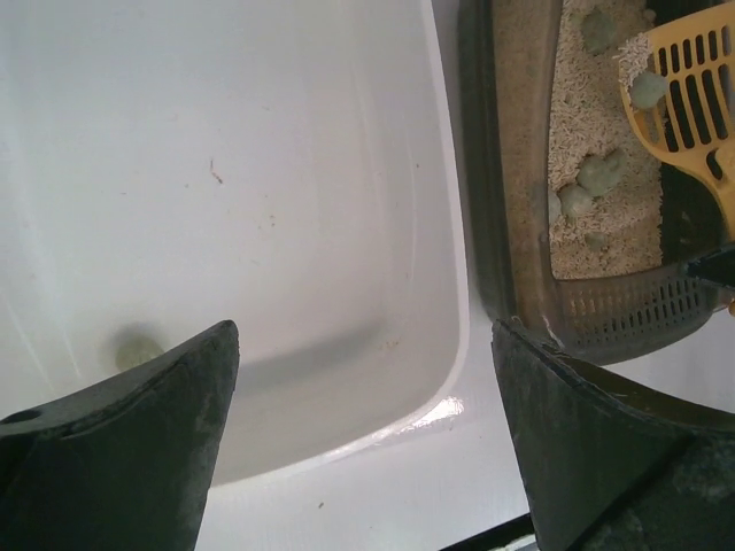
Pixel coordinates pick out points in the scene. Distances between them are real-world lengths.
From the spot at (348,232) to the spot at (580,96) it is 0.254 meters.
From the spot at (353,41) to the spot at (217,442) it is 0.304 meters.
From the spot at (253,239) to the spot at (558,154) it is 0.275 meters.
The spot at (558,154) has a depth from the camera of 0.396 meters.
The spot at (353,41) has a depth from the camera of 0.333 meters.
